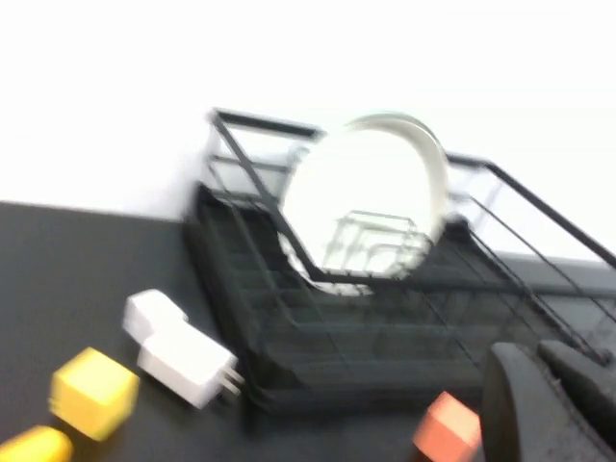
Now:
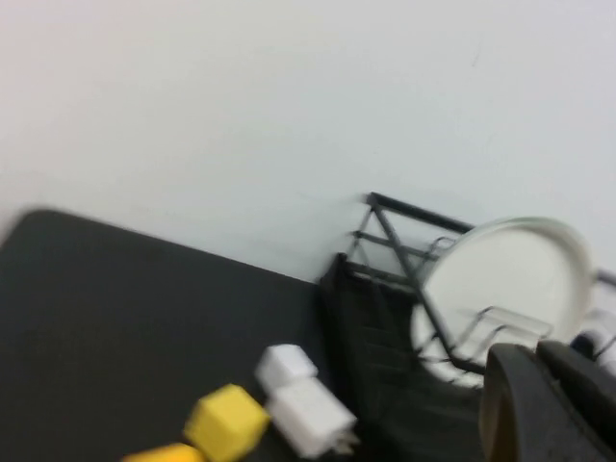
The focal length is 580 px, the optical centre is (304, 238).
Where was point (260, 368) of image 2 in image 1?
[125, 320]
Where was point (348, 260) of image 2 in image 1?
[207, 187]
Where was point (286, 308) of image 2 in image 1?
[146, 251]
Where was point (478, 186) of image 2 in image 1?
[324, 89]
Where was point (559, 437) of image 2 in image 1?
on the gripper
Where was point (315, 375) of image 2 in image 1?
[187, 316]
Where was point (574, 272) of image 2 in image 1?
[424, 162]
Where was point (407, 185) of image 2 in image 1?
[252, 98]
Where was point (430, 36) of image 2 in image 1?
out of view
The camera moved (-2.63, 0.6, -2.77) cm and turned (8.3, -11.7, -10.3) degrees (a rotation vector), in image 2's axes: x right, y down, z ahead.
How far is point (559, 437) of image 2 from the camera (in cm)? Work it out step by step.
In image 1: it moves with the camera, so can't triangulate
Depth by eye ≈ 7.8 cm
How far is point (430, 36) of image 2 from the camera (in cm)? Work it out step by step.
In image 1: out of view, so can't triangulate
Depth by eye ≈ 61.4 cm
